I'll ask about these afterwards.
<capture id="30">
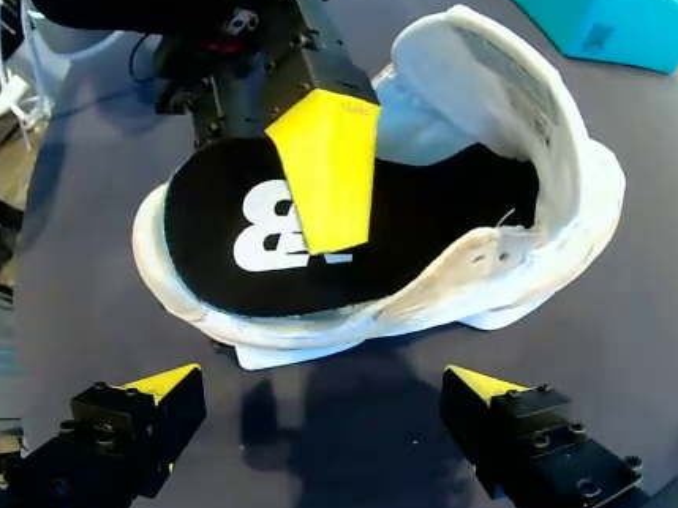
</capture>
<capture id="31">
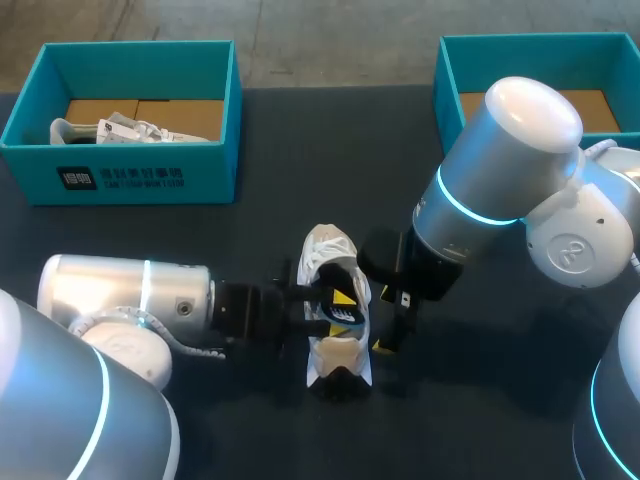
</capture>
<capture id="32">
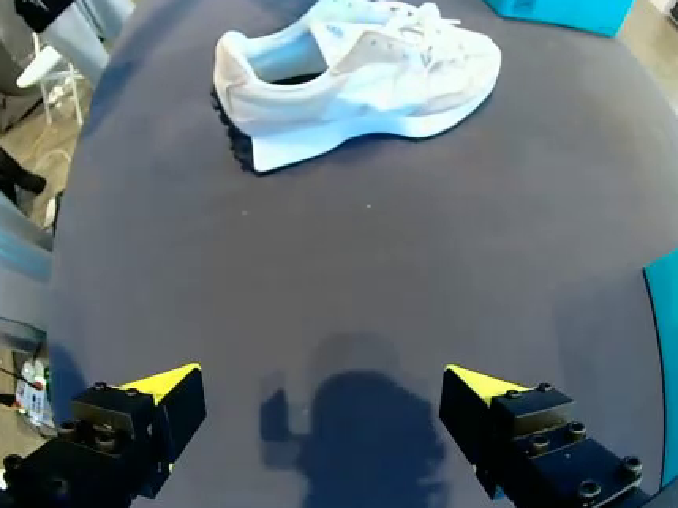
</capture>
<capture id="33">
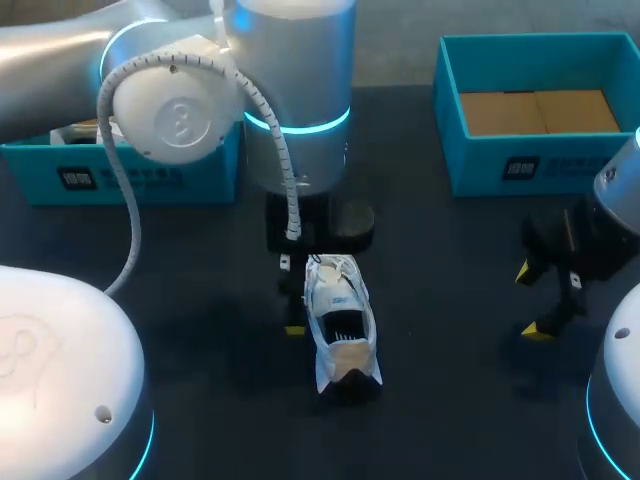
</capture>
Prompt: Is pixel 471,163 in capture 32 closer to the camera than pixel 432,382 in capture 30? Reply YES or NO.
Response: NO.

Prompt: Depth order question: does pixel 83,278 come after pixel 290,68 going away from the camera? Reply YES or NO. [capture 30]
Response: YES.

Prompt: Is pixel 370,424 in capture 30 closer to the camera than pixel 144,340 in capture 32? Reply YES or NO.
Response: YES.

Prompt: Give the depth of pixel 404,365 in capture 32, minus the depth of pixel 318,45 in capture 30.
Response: 16.0 centimetres.

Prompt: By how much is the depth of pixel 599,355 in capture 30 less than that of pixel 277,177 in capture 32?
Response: 11.4 centimetres.

